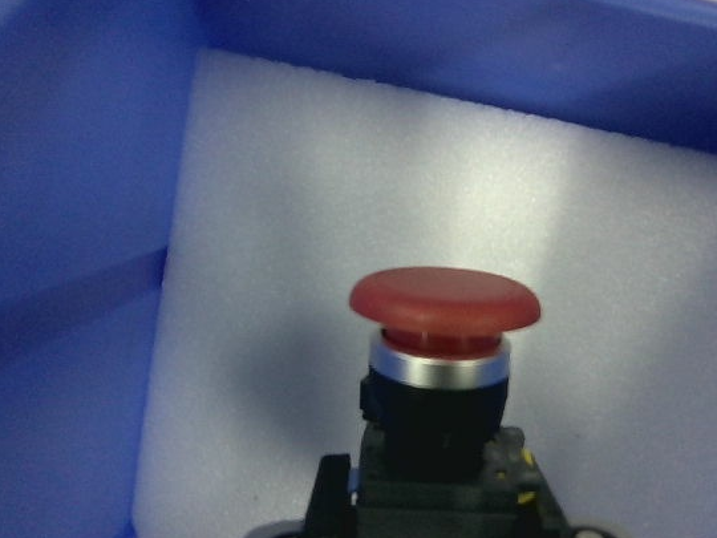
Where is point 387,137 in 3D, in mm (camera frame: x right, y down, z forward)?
(8, -35, 164)

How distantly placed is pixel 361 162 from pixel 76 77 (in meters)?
0.08

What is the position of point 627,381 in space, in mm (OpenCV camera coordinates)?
(75, 32, 170)

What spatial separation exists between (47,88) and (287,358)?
0.10m

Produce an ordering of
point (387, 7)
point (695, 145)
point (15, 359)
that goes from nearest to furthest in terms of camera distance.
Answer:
point (15, 359) < point (387, 7) < point (695, 145)

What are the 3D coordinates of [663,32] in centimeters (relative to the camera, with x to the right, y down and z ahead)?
(6.2, -4.8, 12.3)

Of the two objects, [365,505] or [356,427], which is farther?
[356,427]

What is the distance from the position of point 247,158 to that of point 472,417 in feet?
0.29

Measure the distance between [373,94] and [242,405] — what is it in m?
0.09

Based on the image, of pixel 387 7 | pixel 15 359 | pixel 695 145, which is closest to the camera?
pixel 15 359

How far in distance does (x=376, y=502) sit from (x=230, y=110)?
104 millimetres

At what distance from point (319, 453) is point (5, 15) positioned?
5.22 inches

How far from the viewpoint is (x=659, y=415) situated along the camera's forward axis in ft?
0.56

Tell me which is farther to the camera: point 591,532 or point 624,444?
point 624,444

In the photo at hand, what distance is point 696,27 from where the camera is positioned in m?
0.12

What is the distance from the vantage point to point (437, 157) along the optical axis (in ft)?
0.54

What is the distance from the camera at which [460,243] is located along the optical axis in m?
0.17

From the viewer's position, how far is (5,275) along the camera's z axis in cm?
10.1

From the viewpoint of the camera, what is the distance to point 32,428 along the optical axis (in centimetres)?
12.0

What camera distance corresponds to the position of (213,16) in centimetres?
14.9

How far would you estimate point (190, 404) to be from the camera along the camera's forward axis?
0.580ft

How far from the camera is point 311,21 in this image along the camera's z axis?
5.69 inches

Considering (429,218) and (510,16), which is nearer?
(510,16)
